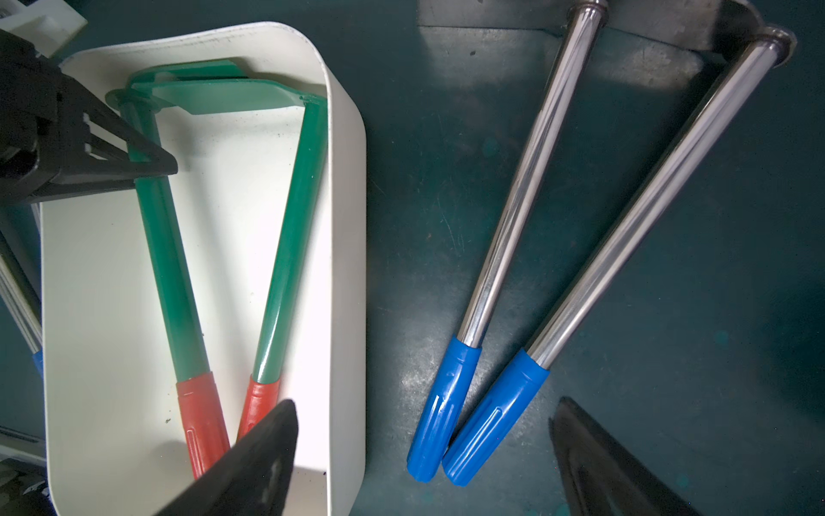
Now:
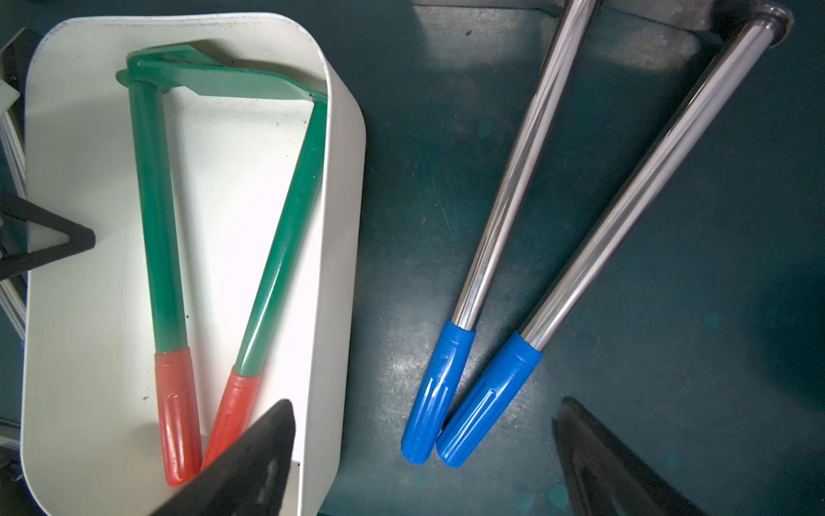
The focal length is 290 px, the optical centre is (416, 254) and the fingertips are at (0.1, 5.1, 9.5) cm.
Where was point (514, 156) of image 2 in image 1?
[519, 173]
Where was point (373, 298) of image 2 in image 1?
[379, 313]
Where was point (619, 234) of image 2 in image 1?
[625, 252]
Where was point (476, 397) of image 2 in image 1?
[482, 415]
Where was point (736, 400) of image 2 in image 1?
[746, 420]
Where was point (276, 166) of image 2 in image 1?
[279, 175]
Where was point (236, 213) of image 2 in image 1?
[243, 226]
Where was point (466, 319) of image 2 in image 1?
[472, 336]
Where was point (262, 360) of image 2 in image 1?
[279, 368]
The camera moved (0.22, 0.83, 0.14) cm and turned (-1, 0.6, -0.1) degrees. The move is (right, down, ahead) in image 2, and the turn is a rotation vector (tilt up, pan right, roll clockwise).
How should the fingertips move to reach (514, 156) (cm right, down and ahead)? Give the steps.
Same point in image 1: (519, 173)
Lens distortion: small, but non-square pixels can throw off triangulation
Estimated depth ≈ 21.1 cm
Right of the camera ≈ 7.1 cm
Down from the camera ≈ -6.6 cm
From the fingertips = (right, down, depth) − fingertips = (7.1, -6.6, 21.1) − (0.1, 5.1, 9.5) = (7.0, -11.7, 11.6) cm
Between the fingers? no
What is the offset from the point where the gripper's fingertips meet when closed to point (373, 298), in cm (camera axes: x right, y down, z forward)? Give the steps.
Same point in image 1: (379, 313)
Lens distortion: small, but non-square pixels can throw off triangulation
Estimated depth ≈ 25.8 cm
Right of the camera ≈ -3.8 cm
Down from the camera ≈ 3.7 cm
From the fingertips = (right, down, depth) − fingertips = (-3.8, 3.7, 25.8) − (0.1, 5.1, 9.5) = (-3.9, -1.4, 16.3) cm
Between the fingers? no
